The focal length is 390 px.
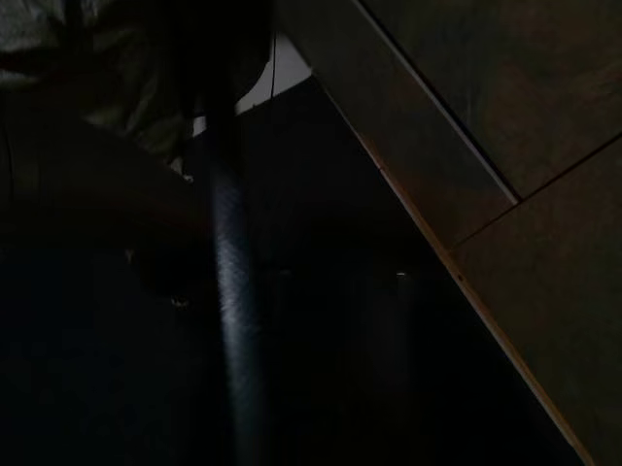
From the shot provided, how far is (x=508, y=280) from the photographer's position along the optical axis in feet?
1.582

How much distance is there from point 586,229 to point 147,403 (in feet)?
2.182

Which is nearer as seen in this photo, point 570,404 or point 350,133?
point 570,404

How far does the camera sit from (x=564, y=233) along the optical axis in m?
0.354

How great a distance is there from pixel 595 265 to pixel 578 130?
0.128 meters

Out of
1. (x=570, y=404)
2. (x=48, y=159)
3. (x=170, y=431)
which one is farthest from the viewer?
(x=170, y=431)

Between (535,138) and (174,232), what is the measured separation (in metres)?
0.316

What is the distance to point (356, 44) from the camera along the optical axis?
533 millimetres

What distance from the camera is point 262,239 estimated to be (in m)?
0.731

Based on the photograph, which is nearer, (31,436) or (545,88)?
(545,88)

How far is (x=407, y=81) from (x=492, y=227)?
0.198 metres

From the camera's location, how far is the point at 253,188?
29.87 inches

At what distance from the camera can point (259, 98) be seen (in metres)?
0.815

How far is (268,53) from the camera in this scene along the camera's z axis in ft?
2.763

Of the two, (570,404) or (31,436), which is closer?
(570,404)

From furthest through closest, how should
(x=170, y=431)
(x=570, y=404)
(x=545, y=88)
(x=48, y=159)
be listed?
(x=170, y=431) > (x=570, y=404) > (x=545, y=88) > (x=48, y=159)

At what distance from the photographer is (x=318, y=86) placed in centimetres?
81.1

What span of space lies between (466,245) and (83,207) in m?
0.460

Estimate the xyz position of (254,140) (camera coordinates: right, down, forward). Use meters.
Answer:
(-0.112, -0.174, 0.786)

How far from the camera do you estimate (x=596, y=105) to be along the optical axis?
266 mm

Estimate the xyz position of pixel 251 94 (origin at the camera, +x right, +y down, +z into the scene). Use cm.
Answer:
(-12.3, -27.8, 82.0)

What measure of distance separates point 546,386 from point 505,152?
37.3 cm

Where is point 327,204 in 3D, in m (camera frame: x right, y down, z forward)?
(0.033, -0.043, 0.744)
